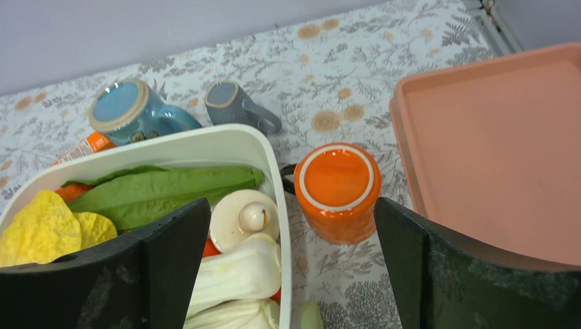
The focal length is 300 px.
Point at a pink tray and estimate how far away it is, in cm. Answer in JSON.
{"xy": [487, 114], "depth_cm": 35.1}
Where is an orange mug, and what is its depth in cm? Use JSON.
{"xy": [336, 188], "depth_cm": 27.7}
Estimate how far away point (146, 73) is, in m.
0.569
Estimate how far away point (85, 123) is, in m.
0.539
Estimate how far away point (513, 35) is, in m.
0.445
